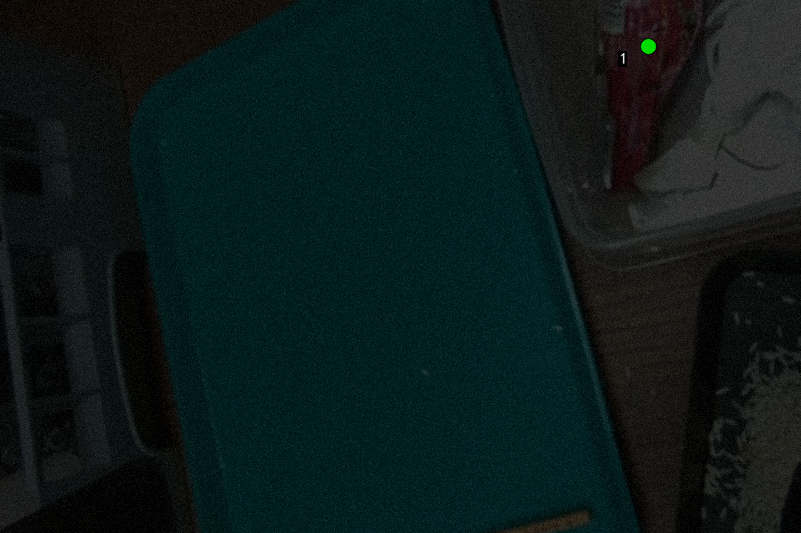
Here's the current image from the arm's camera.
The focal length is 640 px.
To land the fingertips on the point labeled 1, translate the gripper 3 inches right, 1 inch up and 11 inches forward.
